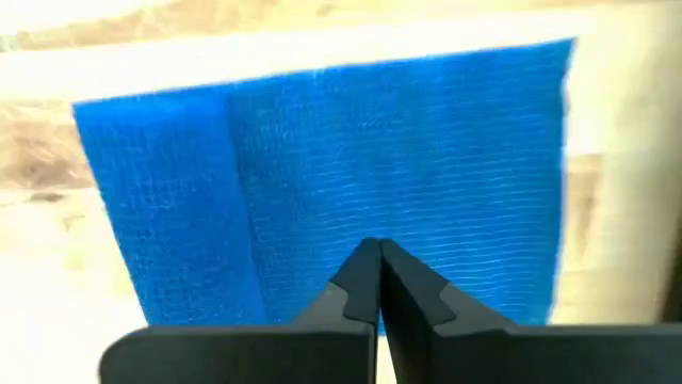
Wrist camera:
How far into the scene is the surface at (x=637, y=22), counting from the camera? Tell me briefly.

From the lens, the surface at (x=637, y=22) is about 9.9 cm away.

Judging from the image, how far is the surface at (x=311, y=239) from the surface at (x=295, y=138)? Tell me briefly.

A string stretched from the surface at (x=311, y=239) to the surface at (x=295, y=138) would measure 3.4 cm.

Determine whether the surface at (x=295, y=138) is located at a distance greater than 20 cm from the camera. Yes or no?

No.

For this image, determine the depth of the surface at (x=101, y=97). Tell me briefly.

The surface at (x=101, y=97) appears at a camera distance of 10.7 cm.

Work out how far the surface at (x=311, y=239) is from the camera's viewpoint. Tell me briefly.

The surface at (x=311, y=239) lies at roughly 11.6 cm from the camera.

